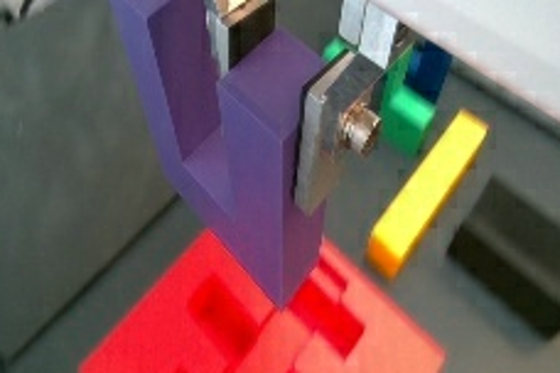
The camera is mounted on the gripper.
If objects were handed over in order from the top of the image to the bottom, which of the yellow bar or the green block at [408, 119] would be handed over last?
The yellow bar
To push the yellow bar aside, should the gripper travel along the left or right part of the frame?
Right
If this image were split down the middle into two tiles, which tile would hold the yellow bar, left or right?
Right
